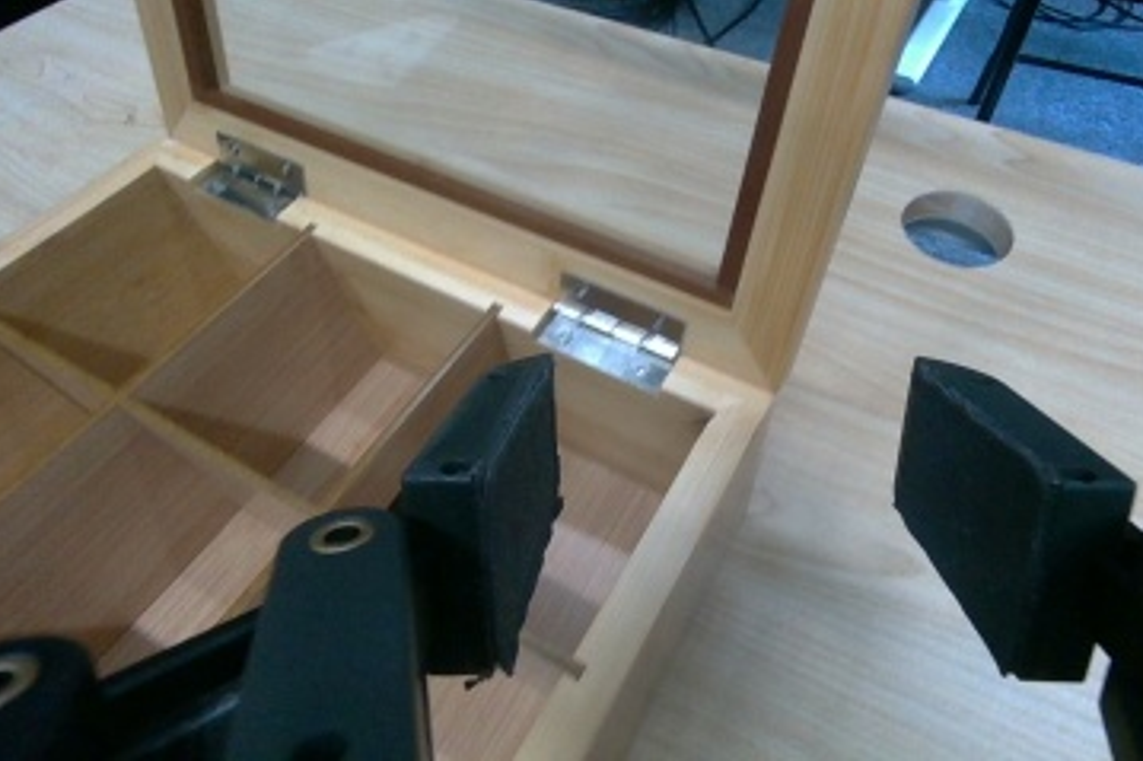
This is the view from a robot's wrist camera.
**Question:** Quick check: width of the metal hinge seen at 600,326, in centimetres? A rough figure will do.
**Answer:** 2 centimetres.

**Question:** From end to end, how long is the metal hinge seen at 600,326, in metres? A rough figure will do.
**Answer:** 0.04 metres.

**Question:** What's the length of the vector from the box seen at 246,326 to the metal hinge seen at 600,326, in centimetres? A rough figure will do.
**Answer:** 11 centimetres.

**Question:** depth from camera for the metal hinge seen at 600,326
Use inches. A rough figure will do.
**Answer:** 7 inches.

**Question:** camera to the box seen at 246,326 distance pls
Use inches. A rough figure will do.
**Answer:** 8 inches.

